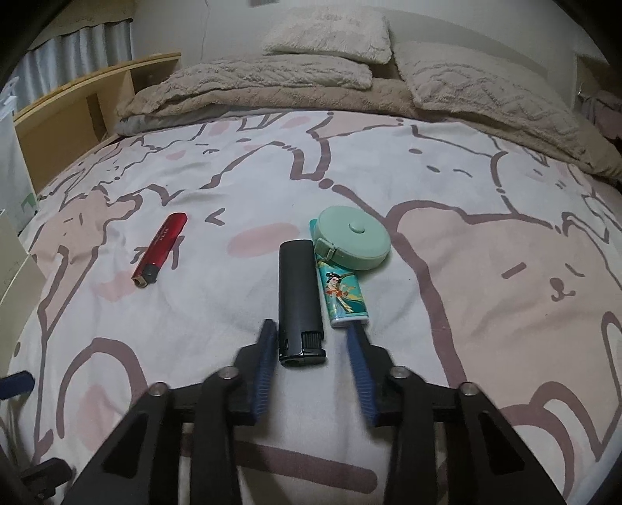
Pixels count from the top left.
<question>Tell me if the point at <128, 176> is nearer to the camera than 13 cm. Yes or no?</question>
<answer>no</answer>
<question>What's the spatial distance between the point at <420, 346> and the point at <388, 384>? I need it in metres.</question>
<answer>~0.038 m</answer>
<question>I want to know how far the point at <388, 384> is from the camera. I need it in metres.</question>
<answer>~0.076 m</answer>
